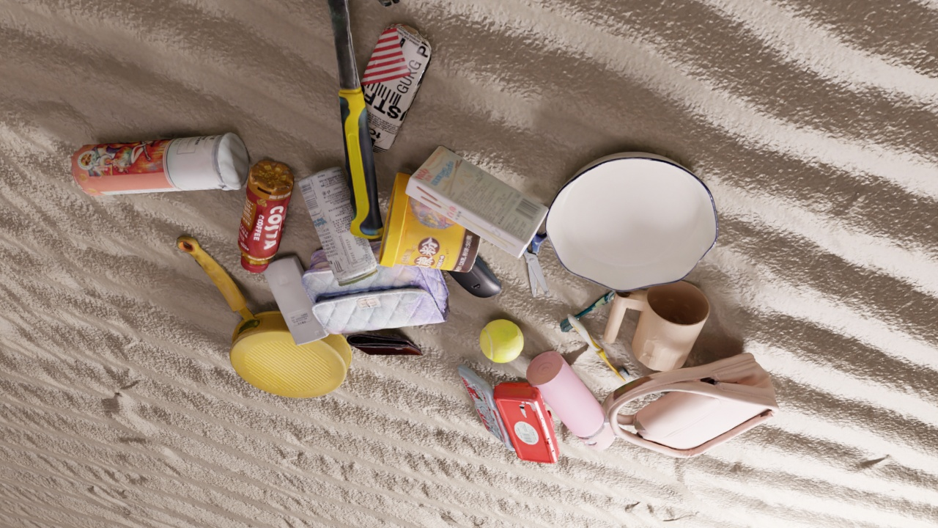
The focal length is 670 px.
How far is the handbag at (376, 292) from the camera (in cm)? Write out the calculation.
Edge pixels: (302, 284), (448, 310)
Actual span ≈ 21.3 cm
Span in pixels = √((448 - 302)² + (310 - 284)²) = 148 px
Depth = focal length · actual span / span in pixels = 670 · 21.3 / 148 = 96.4 cm
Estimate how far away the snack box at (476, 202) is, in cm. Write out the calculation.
Edge pixels: (419, 167), (535, 235)
Actual span ≈ 15.9 cm
Span in pixels = √((535 - 419)² + (235 - 167)²) = 134 px
Depth = focal length · actual span / span in pixels = 670 · 15.9 / 134 = 79.5 cm
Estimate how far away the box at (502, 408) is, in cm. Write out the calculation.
Edge pixels: (458, 367), (557, 460)
Actual span ≈ 22.2 cm
Span in pixels = √((557 - 458)² + (460 - 367)²) = 136 px
Depth = focal length · actual span / span in pixels = 670 · 22.2 / 136 = 109.4 cm
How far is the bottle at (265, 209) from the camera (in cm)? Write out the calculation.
Edge pixels: (275, 161), (249, 271)
Actual span ≈ 15.5 cm
Span in pixels = √((275 - 249)² + (271 - 161)²) = 113 px
Depth = focal length · actual span / span in pixels = 670 · 15.5 / 113 = 91.9 cm
